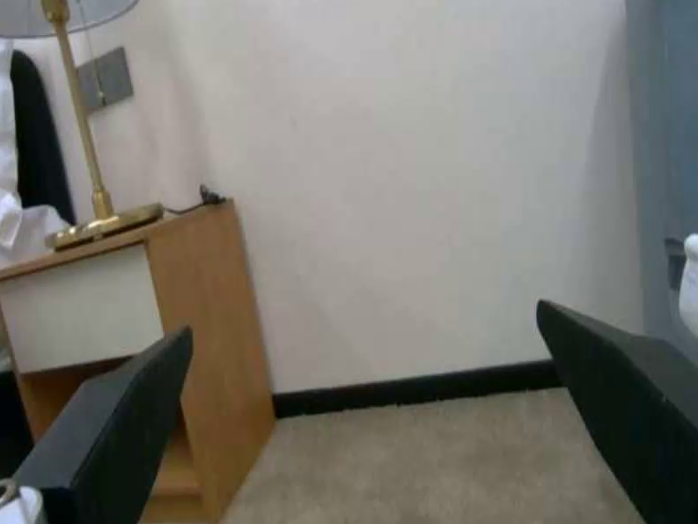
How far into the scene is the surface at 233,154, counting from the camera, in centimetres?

102

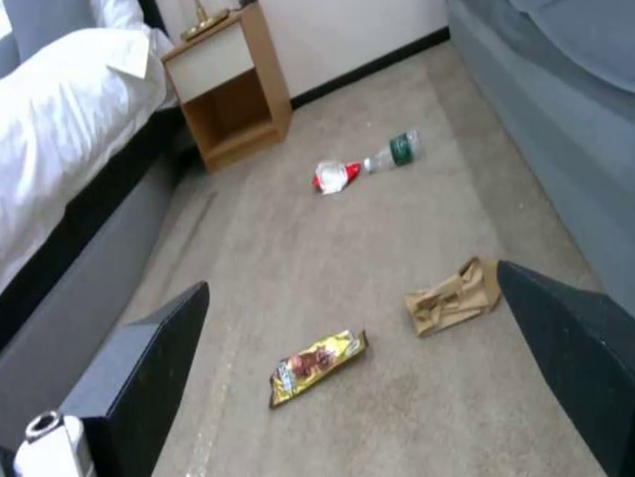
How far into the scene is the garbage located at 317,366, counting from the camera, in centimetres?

70

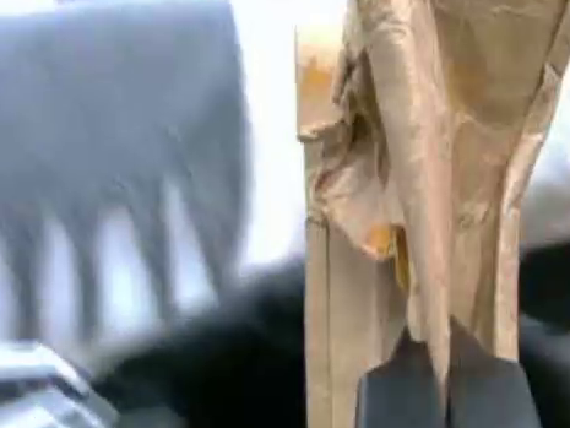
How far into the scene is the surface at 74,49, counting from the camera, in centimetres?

57

